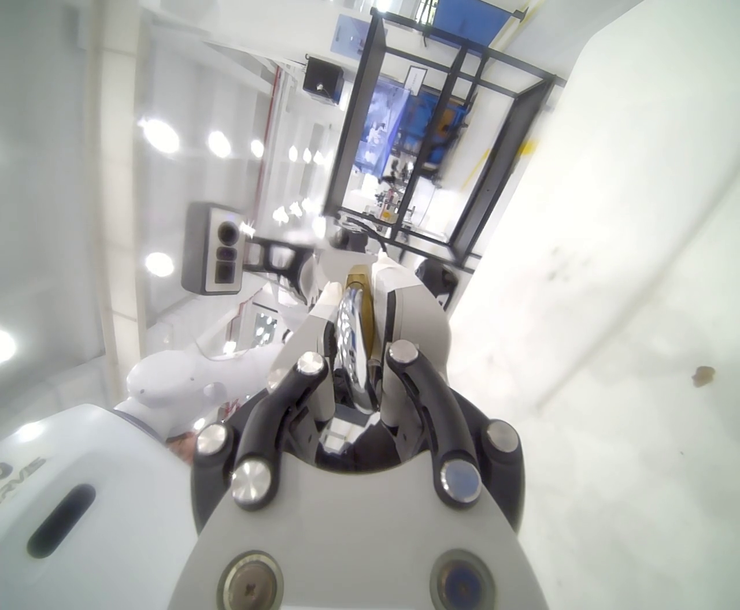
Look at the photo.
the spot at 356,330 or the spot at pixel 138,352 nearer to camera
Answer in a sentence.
It looks like the spot at 356,330 is nearer.
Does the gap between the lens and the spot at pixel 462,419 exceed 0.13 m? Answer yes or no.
No
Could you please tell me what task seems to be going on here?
Gripping a small shiny object
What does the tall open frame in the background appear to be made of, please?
It appears to be made of black metal bars.
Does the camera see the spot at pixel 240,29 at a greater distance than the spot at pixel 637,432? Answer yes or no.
Yes
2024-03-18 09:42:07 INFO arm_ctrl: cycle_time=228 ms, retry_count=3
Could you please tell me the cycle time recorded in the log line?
The recorded cycle time is 228 ms.
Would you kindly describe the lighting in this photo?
Bright, with glaring overhead lights
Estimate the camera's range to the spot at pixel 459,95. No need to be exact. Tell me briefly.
Maybe 3.7 m.
